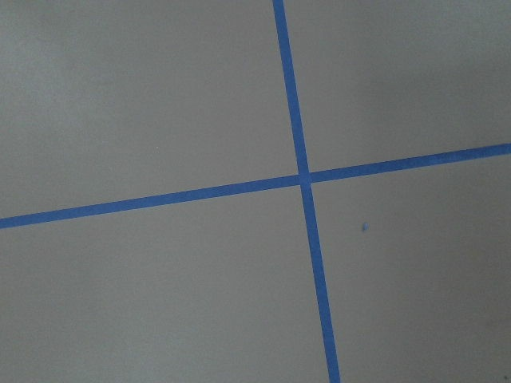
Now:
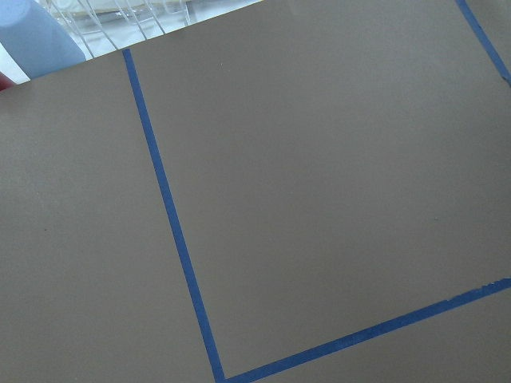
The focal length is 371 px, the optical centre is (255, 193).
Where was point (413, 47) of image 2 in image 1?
out of view
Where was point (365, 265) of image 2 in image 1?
[479, 87]
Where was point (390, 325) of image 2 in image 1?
[490, 153]
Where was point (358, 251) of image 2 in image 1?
[474, 72]
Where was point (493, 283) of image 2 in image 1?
out of view
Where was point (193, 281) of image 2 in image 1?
[289, 73]
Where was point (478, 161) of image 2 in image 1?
out of view
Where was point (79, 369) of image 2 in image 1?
[159, 140]
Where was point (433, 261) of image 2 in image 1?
out of view
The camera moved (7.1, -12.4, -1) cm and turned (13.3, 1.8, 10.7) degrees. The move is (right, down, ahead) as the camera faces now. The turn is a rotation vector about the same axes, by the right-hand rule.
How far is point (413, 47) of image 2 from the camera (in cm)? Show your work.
Same point in image 1: out of view, so can't triangulate
Depth by eye ~ 43.2 cm
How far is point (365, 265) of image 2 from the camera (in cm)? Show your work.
Same point in image 1: (479, 87)
Lens distortion: small
With the camera's turn undone = (479, 87) rotated by (-13.3, -1.8, -10.7) degrees = (439, 141)
Disparity in y = 141 - 265 = -124 px
Pixels from centre = 141 - 193 = -52 px
Depth = (focal length * move down - pixels from centre * move ahead) / disparity = (371 * (-12.4) - (-52) * (-1)) / (-124) = (-4600.4 - 52) / (-124) = -4652.4 / (-124) = 37.5 cm
